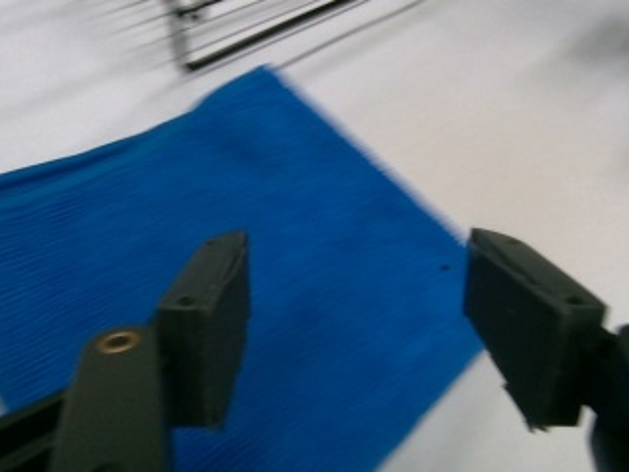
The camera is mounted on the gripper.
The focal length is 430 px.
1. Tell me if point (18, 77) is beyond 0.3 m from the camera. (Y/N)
N
